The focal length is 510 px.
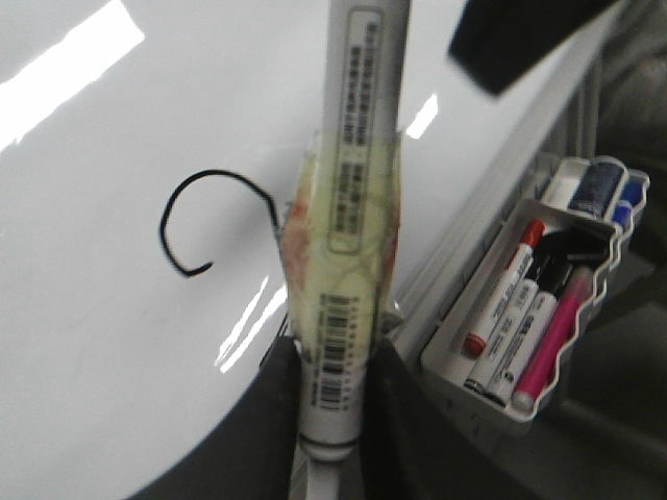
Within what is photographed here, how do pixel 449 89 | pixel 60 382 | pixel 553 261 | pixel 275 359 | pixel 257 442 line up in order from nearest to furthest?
pixel 257 442 → pixel 275 359 → pixel 60 382 → pixel 449 89 → pixel 553 261

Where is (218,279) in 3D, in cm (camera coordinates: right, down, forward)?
(-4.7, 2.1, 21.0)

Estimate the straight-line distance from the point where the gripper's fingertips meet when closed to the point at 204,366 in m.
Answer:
0.098

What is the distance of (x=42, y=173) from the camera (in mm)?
195

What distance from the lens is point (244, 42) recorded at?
250 mm

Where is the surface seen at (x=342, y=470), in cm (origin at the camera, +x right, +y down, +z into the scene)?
(0.2, 5.9, 12.7)

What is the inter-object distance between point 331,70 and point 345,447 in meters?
0.075

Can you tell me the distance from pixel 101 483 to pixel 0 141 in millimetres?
128

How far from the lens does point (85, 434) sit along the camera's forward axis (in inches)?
6.94

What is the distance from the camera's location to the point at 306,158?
11.3 centimetres

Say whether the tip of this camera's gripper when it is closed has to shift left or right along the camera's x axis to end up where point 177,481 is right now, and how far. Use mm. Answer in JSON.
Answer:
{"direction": "left", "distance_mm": 18}

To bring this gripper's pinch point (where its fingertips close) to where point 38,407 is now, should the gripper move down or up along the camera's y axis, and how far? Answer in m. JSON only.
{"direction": "down", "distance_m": 0.026}

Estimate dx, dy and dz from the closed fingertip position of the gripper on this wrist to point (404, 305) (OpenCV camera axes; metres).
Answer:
(0.034, 0.003, 0.125)

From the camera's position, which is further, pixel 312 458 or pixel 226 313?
pixel 226 313

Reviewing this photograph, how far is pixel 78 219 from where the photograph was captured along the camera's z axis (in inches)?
7.70

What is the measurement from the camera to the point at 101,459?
17.6 cm

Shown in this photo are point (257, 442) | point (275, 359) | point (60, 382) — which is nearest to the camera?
point (257, 442)

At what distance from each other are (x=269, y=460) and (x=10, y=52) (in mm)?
206

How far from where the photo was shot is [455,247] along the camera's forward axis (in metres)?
0.264

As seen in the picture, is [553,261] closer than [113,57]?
No

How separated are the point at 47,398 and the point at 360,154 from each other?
0.148 metres

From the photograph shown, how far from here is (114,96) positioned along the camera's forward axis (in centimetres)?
21.5

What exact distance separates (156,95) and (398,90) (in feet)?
0.528

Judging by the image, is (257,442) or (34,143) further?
(34,143)

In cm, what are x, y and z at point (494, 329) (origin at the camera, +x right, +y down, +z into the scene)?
(12.5, 7.8, 40.2)

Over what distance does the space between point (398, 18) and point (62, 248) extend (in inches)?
6.16

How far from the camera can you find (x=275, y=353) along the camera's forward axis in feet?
0.334
